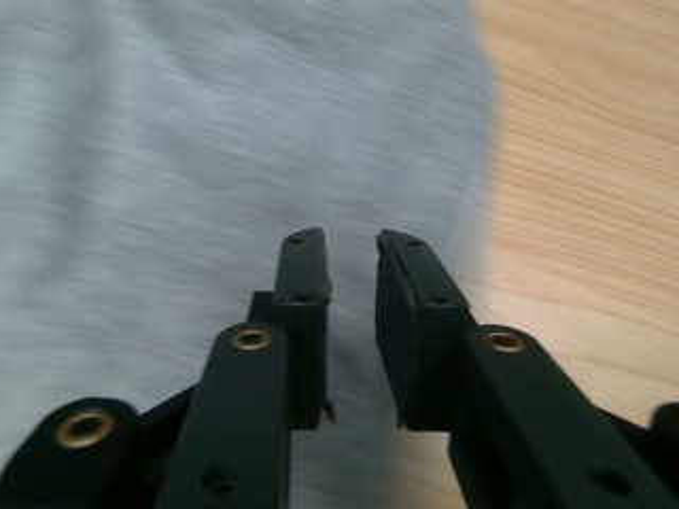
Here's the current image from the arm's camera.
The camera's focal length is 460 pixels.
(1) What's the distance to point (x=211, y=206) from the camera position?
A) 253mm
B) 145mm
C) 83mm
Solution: B)
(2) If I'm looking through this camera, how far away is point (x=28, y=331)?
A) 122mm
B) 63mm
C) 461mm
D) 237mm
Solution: A)
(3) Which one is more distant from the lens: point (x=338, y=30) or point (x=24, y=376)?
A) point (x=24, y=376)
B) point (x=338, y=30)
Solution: B)
